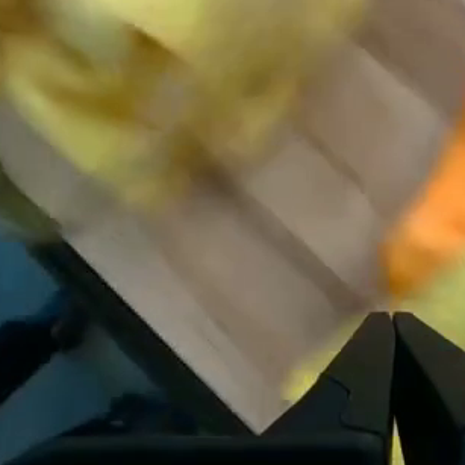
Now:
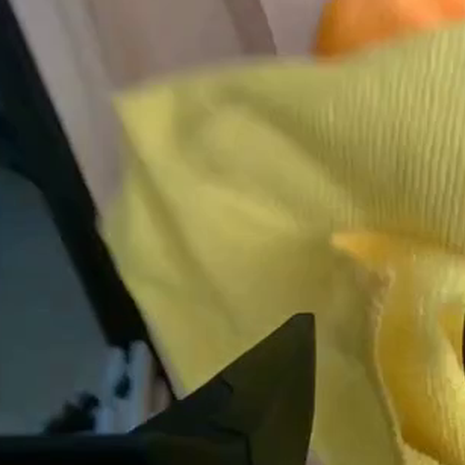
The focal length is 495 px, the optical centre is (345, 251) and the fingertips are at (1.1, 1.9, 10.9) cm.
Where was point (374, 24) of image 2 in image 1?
[420, 264]
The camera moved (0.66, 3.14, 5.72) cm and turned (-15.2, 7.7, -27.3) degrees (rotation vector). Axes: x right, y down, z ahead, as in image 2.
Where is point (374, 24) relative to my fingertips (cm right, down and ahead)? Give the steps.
Same point in image 1: (420, 264)
Lens distortion: small
Corrected for the turn = (420, 264) rotated by (15.2, -7.7, 27.3) degrees = (373, 154)
Shift in y = 154 - 24 = 130 px
Pixels from centre = 154 - 251 = -97 px
Depth = (focal length × move down - pixels from centre × move ahead) / shift = (495 × 3.14 - (-97) × 5.72) / 130 = (1554.3 - (-554.84)) / 130 = 2109.14 / 130 = 16.2 cm
Right of the camera = (x - centre x) × depth / focal length = (374 - 345) × 16.2 / 495 = 0.9 cm
Down from the camera = (y - centre y) × depth / focal length = (24 - 251) × 16.2 / 495 = -7.4 cm
From the fingertips = (right, down, depth) - fingertips = (0.9, -7.4, 16.2) - (1.1, 1.9, 10.9) = (-0.2, -9.3, 5.3) cm
Between the fingers? no
